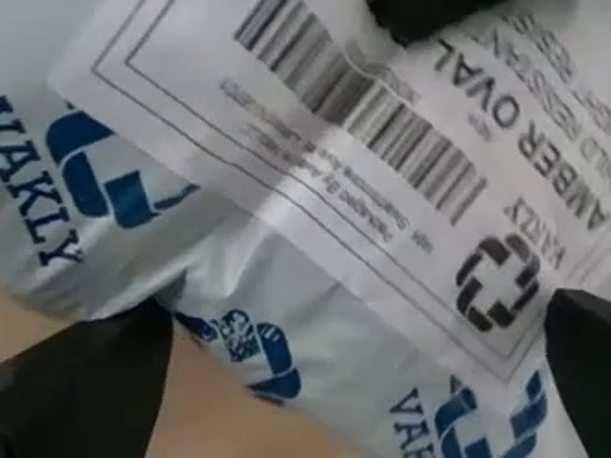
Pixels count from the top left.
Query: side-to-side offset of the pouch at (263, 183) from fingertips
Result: It comes to 17 mm to the left.
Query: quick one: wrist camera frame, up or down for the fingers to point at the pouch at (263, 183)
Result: Move up in the image.
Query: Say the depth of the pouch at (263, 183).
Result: About 89 mm.
